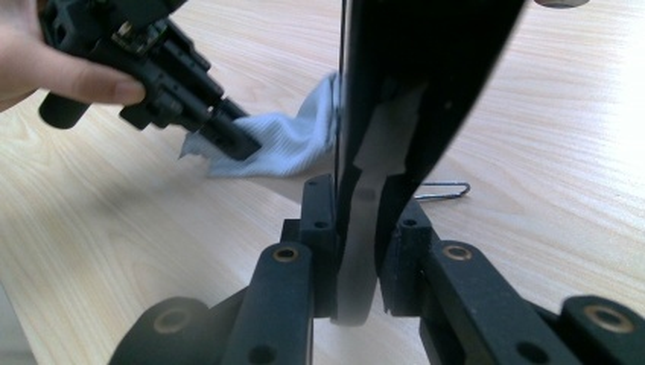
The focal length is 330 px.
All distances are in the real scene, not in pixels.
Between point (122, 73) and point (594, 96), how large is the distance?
31.7cm

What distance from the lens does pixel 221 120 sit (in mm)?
227

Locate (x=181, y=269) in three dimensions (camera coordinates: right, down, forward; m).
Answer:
(-0.091, 0.057, 0.213)

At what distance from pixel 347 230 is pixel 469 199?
16.0 centimetres

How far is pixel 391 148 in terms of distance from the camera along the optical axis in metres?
0.06

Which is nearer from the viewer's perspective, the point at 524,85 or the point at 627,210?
the point at 627,210

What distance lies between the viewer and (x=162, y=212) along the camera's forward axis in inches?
9.77

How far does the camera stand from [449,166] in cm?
22.7

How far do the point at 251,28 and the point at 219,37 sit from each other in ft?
0.14

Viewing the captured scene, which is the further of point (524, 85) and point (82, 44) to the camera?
point (524, 85)

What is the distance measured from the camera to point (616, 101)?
0.24 meters

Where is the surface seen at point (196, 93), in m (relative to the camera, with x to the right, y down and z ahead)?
(-0.090, -0.064, 0.237)

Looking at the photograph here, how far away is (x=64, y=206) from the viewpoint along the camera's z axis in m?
0.27

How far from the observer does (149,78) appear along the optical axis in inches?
7.42

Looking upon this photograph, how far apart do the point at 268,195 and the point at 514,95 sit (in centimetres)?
20.7

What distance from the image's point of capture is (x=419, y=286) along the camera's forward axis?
0.08 metres

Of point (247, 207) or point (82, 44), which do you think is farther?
point (247, 207)

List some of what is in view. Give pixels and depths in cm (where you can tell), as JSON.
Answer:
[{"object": "bent wire clip", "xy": [443, 189]}, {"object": "tray", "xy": [396, 92], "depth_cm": 4.6}]
